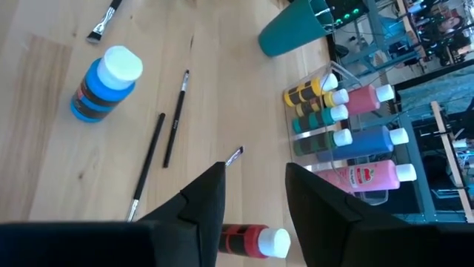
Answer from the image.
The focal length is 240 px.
Prompt: If the arm drove the camera straight at either of the blue bottle at pixel (375,140) or the small red bottle at pixel (257,241) at the same speed, which would leave less time to stop before impact?
Response: The small red bottle

Prompt: Would pulling the blue bottle at pixel (375,140) to the left bring it closer to the centre of the photo?
Response: Yes

Prompt: Using column numbers that increase to the right, is the column of the blue bottle at pixel (375,140) the smaller number compared with the small red bottle at pixel (257,241)?
Response: No

